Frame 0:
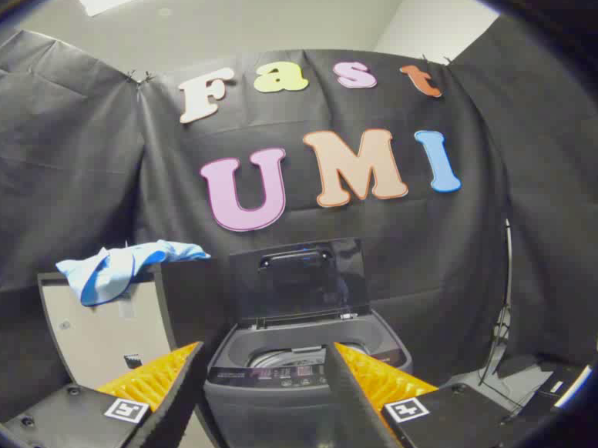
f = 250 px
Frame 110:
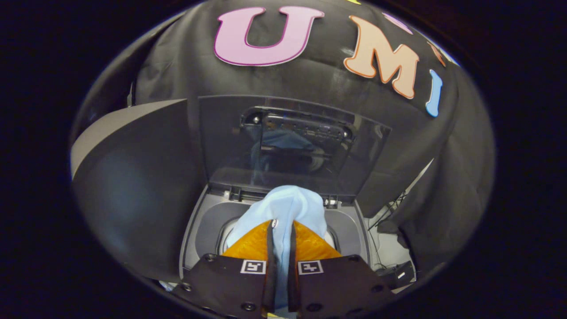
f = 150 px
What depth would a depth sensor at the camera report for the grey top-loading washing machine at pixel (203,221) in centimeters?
22.7 cm
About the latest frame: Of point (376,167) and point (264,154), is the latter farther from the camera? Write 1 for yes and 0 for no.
0
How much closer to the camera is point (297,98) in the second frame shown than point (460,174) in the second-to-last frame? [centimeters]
47.8 cm
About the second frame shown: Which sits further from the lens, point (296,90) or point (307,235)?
Point (296,90)
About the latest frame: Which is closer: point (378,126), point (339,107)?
Point (378,126)
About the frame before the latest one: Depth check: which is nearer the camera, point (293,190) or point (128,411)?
Point (128,411)
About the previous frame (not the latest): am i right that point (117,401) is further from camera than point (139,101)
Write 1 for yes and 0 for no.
0
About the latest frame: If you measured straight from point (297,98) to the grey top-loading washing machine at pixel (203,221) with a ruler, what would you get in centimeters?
40.2 cm
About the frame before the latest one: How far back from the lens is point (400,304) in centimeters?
76.3 cm
